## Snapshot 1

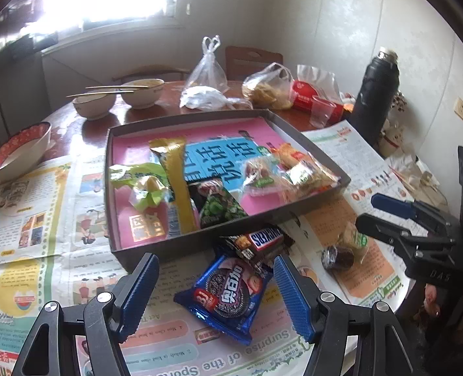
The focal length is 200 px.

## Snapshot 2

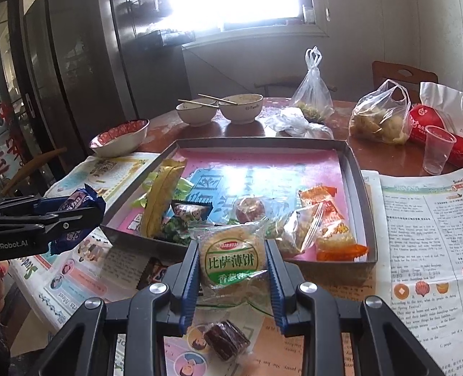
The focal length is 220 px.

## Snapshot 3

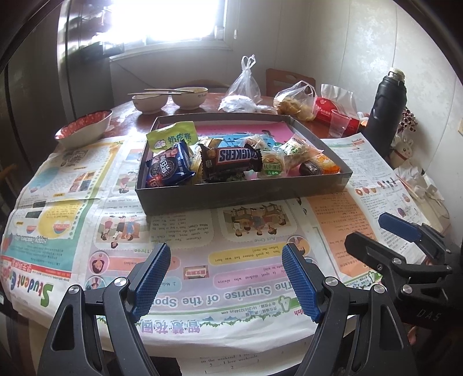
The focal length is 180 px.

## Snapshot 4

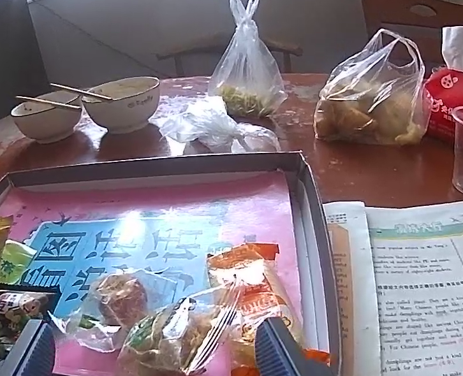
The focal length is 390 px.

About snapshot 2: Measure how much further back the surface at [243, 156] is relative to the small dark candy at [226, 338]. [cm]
Looks like 23.4 centimetres.
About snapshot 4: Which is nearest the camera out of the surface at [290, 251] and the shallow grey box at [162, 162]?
The surface at [290, 251] is in front.
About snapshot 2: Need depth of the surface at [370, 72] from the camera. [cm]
Its depth is about 99.4 centimetres.
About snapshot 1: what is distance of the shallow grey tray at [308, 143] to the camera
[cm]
Roughly 32.1 centimetres.
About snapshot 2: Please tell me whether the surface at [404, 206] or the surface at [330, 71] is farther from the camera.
The farther one is the surface at [330, 71].
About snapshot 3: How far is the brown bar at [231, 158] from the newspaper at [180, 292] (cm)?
Around 14.4 centimetres.
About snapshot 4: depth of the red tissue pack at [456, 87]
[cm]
41.2 centimetres from the camera.
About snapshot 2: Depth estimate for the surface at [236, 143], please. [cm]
Close to 37.5 centimetres.
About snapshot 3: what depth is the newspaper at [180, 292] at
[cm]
The camera is 13.6 centimetres from the newspaper at [180, 292].
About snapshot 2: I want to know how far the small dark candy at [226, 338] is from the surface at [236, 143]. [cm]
They're about 30.4 centimetres apart.
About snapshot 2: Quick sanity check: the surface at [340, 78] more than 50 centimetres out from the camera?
yep
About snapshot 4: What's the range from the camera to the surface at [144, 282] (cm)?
I'd estimate 22.6 centimetres.
